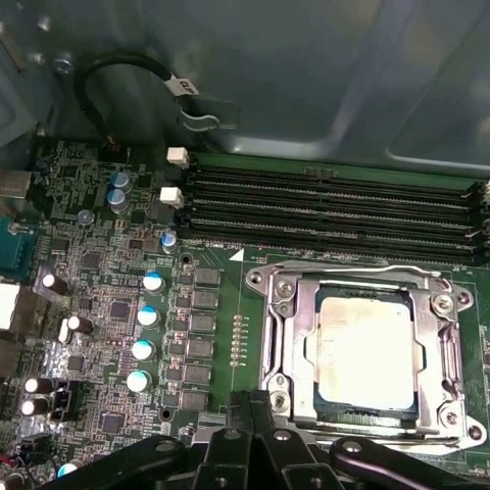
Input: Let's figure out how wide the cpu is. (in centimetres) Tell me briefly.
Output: 4 cm, roughly.
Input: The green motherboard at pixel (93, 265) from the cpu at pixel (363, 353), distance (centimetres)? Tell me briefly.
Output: It's about 12 cm.
